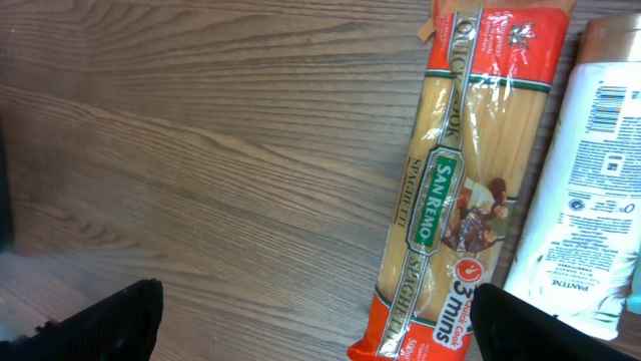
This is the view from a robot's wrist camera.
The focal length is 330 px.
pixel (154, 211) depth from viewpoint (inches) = 15.6
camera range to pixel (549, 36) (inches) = 7.8
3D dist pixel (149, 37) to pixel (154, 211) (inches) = 7.9
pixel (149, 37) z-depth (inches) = 14.2
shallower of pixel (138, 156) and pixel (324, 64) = pixel (324, 64)
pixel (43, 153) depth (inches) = 18.5
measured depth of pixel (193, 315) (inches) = 15.7
